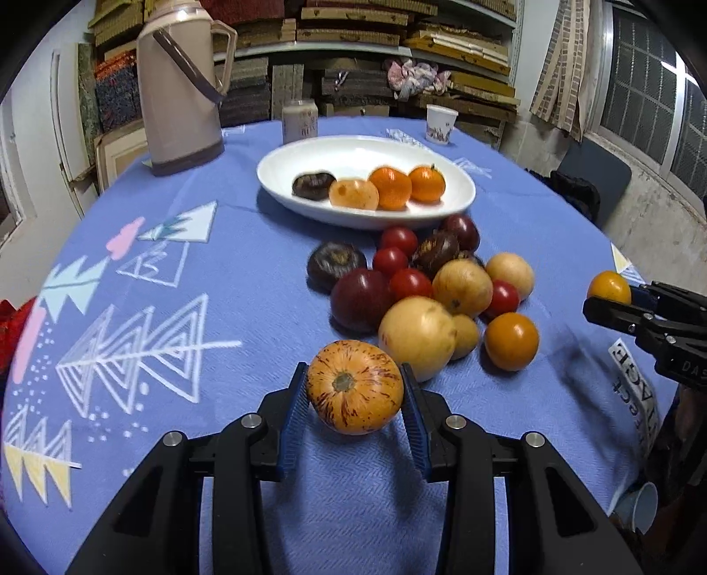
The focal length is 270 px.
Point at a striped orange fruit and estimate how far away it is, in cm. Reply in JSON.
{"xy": [355, 387], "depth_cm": 9.7}
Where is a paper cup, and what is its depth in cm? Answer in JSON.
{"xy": [441, 123], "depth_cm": 47.9}
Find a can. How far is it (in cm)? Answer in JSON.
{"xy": [301, 120], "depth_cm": 38.4}
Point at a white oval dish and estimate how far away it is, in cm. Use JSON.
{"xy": [460, 184], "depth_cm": 30.2}
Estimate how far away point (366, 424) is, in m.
0.093
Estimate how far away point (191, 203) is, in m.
0.291
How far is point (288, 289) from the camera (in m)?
0.199
